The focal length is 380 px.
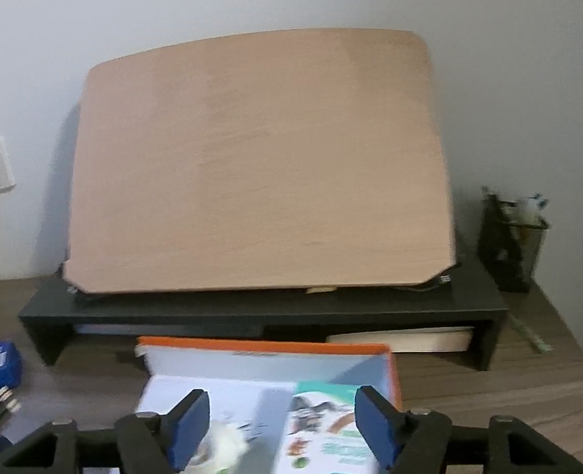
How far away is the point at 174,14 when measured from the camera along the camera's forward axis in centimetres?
40.7

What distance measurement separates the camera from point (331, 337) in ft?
1.140

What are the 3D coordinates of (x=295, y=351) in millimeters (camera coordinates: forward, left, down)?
(319, -4, 97)

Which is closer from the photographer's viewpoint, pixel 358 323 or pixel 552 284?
pixel 358 323

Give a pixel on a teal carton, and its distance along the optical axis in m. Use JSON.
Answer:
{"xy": [322, 449], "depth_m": 0.236}

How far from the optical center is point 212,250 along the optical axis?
0.349 meters

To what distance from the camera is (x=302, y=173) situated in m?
0.358

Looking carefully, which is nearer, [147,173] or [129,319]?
[129,319]

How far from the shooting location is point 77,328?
418mm

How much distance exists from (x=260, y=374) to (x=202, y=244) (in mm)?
131

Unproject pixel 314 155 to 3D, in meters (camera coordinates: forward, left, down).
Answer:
(0.359, -0.022, -0.077)

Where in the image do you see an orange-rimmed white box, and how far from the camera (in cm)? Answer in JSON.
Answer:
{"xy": [262, 347], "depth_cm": 32.1}

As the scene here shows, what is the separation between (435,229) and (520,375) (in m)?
0.172

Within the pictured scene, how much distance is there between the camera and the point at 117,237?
1.186 feet

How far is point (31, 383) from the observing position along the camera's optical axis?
34.3cm

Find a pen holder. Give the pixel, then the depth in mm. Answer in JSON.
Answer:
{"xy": [512, 243], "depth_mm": 427}

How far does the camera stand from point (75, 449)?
64 millimetres

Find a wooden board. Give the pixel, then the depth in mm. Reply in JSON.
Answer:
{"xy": [262, 162], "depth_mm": 361}

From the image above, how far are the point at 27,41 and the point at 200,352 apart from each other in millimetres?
507

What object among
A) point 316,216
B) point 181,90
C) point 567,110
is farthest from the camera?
point 567,110

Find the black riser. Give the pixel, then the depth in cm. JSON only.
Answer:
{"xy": [262, 313], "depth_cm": 31.5}

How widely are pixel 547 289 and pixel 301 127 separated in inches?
19.31
